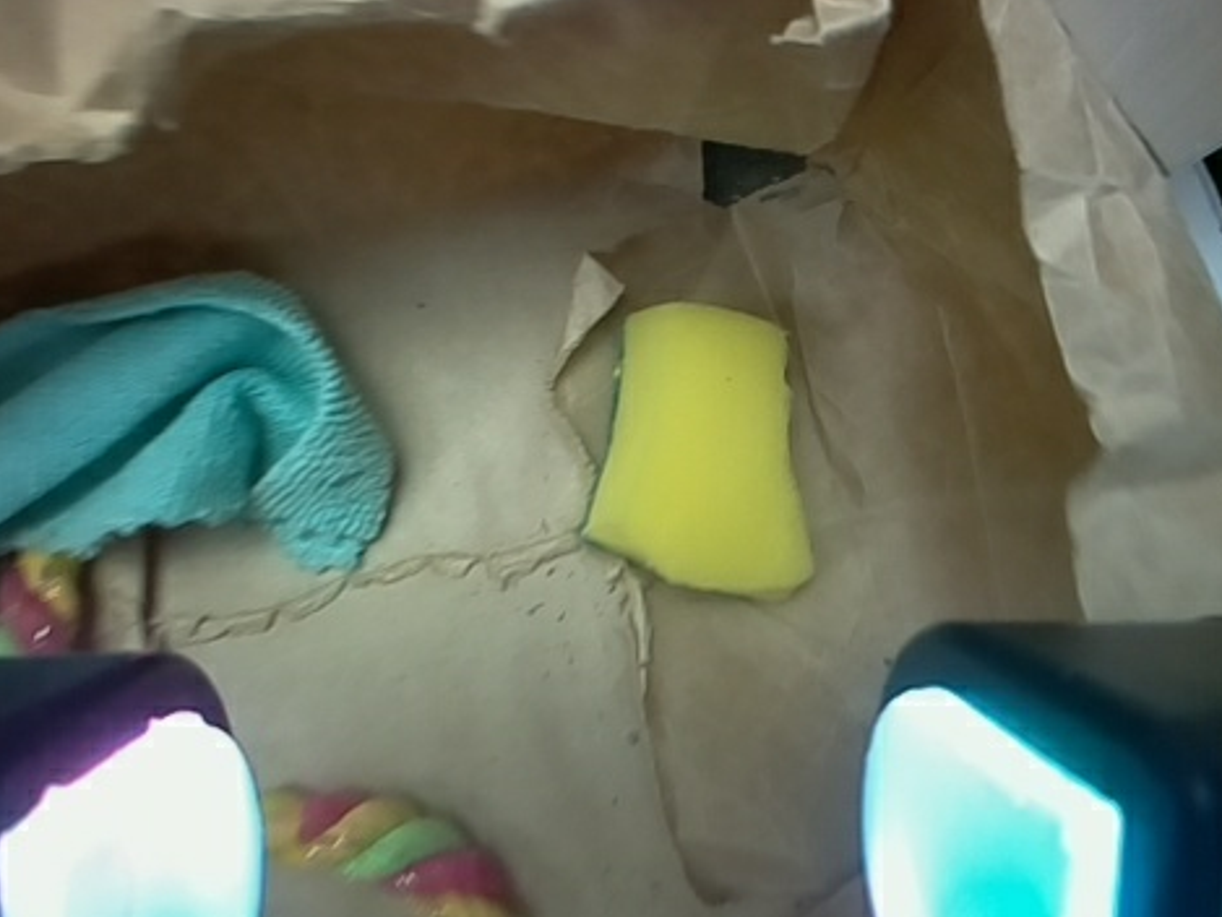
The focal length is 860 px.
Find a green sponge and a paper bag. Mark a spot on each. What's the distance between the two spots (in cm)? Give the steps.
Green sponge: pixel (704, 451), depth ≈ 17.0 cm
Paper bag: pixel (1043, 214), depth ≈ 7.9 cm
Difference in the image plane ≈ 3.1 cm
Depth difference = 17.0 − 7.9 = 9.1 cm
Straight-line distance = √(difference in the image plane² + depth difference²) = √(3.1² + 9.1²) = 9.6 cm
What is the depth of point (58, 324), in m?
0.17
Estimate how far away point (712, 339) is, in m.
0.17
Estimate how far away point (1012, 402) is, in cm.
15.5
